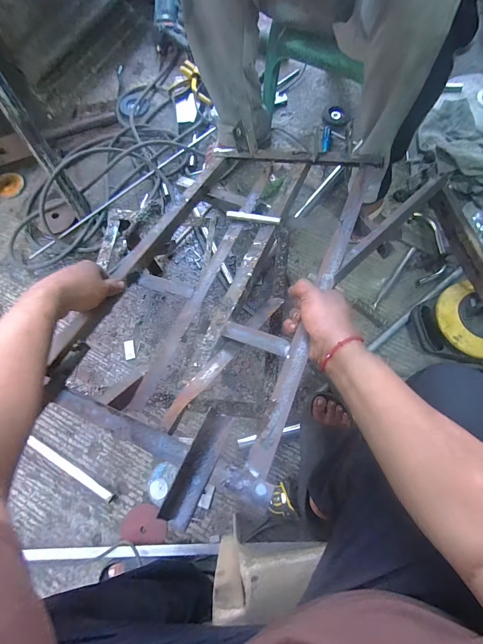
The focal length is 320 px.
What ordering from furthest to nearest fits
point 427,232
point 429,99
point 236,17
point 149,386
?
1. point 427,232
2. point 236,17
3. point 429,99
4. point 149,386

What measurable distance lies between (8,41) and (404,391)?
1.414m

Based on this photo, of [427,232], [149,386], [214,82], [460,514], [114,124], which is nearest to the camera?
[460,514]

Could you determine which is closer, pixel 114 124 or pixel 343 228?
pixel 343 228

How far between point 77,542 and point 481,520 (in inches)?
32.26

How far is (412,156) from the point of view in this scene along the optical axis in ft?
3.337

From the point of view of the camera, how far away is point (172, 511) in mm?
305

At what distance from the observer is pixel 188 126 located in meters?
1.074

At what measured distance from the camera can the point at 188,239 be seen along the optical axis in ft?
3.168

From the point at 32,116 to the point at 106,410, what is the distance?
1182 millimetres

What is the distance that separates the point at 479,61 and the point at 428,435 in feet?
5.065

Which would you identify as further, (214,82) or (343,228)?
(214,82)

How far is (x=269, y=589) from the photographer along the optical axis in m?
0.458

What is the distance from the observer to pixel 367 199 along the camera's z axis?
32.50 inches

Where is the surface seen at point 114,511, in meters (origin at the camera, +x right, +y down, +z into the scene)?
(-0.294, 0.439, 0.741)

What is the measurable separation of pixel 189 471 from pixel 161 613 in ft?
1.175

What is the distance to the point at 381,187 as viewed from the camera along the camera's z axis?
0.817 metres

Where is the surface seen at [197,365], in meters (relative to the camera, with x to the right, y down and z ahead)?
(-0.062, 0.062, 0.452)

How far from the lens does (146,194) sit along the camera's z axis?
0.995 metres

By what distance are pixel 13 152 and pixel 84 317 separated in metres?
0.894

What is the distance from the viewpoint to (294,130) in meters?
1.069

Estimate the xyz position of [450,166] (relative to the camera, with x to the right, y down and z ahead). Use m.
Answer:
(0.592, -0.442, 0.909)

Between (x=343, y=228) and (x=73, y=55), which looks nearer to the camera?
(x=343, y=228)
